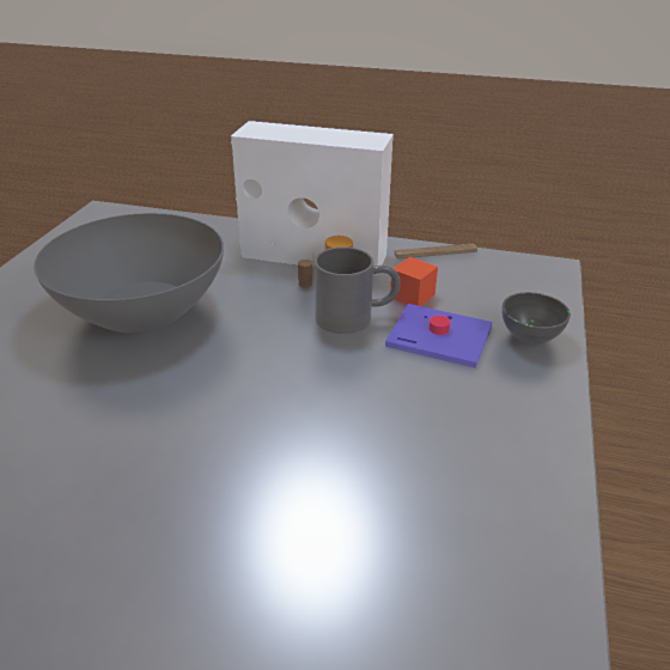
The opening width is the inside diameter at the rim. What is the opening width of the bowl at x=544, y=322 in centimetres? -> 7.6
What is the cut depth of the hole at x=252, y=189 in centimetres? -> 0.9
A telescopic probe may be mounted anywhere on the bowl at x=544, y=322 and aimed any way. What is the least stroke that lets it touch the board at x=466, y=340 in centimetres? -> 1.9
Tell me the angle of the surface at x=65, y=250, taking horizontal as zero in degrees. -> 67
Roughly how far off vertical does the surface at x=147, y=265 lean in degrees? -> 43
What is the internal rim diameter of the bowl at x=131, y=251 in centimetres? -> 22.8
